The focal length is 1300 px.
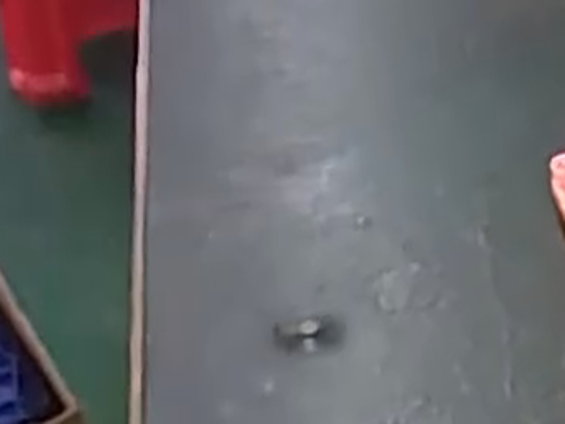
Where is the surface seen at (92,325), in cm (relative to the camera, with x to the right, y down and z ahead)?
(-24.5, 14.7, 173.5)

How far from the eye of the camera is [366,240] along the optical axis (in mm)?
470

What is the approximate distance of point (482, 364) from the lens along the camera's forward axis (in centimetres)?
41.6

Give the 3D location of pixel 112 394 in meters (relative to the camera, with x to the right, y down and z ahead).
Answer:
(-0.223, 0.241, 1.761)

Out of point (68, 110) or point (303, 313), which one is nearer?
point (303, 313)

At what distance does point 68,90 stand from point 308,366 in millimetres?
1511

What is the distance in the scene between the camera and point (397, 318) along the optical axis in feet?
1.427

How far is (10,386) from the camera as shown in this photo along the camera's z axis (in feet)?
3.789

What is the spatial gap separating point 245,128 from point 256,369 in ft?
0.466

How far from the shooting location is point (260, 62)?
1.926 feet

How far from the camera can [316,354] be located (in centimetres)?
42.9

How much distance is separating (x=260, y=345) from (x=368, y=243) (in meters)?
0.059

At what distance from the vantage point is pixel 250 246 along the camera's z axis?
0.473 meters

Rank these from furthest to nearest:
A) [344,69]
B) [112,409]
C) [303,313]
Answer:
[112,409], [344,69], [303,313]

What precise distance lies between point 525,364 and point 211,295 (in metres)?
0.111

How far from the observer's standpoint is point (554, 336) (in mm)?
419

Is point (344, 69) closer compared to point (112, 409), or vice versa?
point (344, 69)

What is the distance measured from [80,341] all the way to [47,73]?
40.2 centimetres

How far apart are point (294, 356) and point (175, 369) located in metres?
0.039

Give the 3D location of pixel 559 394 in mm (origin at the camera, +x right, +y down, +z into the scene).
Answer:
(87, 58, 405)

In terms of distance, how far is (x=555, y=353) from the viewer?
1.361 ft

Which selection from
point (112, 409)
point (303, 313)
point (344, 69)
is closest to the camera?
point (303, 313)
